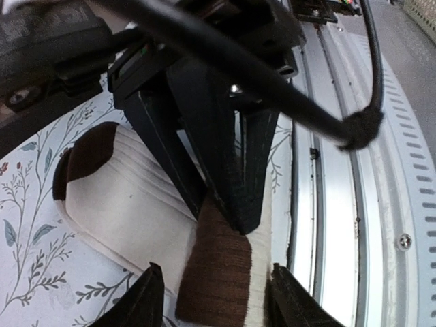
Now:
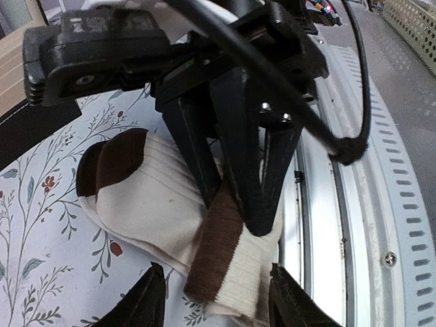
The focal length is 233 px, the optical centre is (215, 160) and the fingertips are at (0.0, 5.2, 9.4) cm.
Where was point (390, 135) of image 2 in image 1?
[408, 120]
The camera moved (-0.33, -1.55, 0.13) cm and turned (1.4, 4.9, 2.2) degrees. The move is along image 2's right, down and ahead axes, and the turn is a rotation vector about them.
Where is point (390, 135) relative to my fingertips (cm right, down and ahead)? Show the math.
In image 1: (408, 120)
Lens distortion: too large to triangulate
Estimated depth ≈ 17.6 cm
Right of the camera ≈ 16.5 cm
Down from the camera ≈ -2.4 cm
From the fingertips = (right, down, depth) − fingertips = (16.5, -2.4, 17.6) − (0.0, 5.2, 9.4) = (16.5, -7.6, 8.2) cm
Would the fingertips close on that exact spot? no
